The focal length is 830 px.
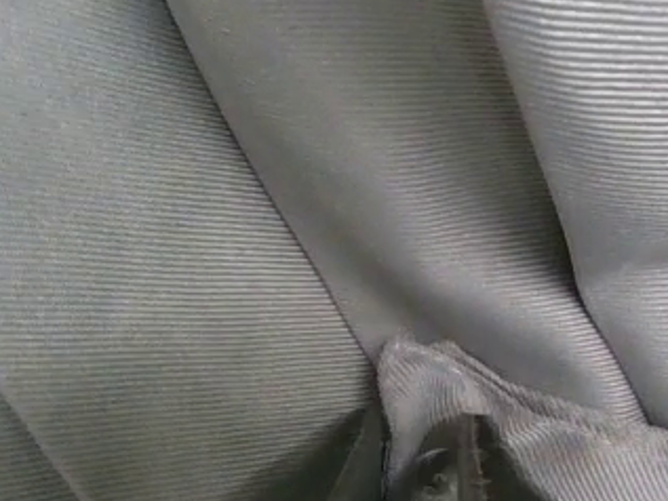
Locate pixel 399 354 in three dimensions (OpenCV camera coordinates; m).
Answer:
(0.011, 0.018, 0.141)

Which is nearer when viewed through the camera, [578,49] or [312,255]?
[578,49]

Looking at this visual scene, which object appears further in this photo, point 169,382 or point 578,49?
point 169,382

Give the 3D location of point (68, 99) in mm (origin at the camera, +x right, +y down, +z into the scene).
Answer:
(-40, -23, 136)

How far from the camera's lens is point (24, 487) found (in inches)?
5.19

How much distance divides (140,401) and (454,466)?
0.052 metres

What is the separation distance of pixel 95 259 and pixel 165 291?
1.1 centimetres

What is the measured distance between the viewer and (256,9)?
13.2 cm

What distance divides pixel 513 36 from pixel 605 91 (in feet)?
0.050

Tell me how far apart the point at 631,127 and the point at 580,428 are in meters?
0.052

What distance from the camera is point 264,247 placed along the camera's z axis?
0.142 metres

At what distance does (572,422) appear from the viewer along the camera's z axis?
138mm

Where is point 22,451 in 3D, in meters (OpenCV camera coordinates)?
(-0.048, 0.031, 0.132)

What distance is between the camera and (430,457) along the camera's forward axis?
135mm

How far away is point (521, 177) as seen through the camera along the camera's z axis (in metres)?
0.133

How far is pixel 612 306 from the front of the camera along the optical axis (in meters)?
0.135

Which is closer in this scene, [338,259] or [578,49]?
[578,49]

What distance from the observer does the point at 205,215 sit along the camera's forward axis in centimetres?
14.0

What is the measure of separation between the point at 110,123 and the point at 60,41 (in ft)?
0.046

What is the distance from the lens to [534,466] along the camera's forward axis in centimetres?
13.1
